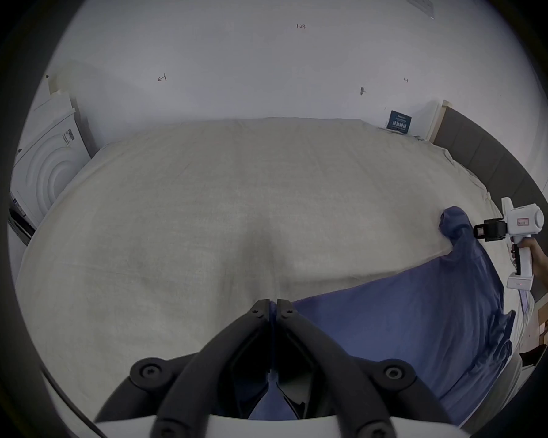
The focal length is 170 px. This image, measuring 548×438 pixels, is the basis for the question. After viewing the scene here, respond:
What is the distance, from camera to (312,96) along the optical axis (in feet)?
2.309

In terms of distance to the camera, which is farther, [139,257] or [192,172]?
[192,172]

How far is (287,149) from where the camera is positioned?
460 millimetres

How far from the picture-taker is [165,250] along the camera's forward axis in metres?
0.236

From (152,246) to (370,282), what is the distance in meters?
0.336

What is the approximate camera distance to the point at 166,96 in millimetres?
616

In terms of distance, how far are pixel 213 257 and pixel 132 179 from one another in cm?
36.8

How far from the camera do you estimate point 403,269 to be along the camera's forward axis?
0.228 metres

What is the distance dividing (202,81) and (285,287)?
0.901 metres

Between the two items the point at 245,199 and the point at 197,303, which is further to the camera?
the point at 245,199

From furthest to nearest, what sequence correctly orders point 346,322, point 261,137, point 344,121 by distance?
point 344,121 > point 261,137 > point 346,322

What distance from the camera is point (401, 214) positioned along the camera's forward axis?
0.307 meters

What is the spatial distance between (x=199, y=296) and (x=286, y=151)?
40.1cm

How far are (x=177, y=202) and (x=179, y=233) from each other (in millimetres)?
81

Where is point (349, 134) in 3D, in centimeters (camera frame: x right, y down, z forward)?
(29.3, -33.1, 58.7)

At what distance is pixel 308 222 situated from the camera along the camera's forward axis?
282 millimetres

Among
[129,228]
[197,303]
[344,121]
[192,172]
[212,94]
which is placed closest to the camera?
[197,303]

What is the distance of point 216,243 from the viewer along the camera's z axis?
0.250 metres

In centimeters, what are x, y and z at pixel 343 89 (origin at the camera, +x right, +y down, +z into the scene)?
(34.7, -65.0, 67.0)

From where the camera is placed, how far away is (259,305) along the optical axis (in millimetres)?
99

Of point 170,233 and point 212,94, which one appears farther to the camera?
point 212,94

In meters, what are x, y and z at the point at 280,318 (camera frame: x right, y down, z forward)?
(0.003, 0.053, 0.082)

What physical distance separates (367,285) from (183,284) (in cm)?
24.7
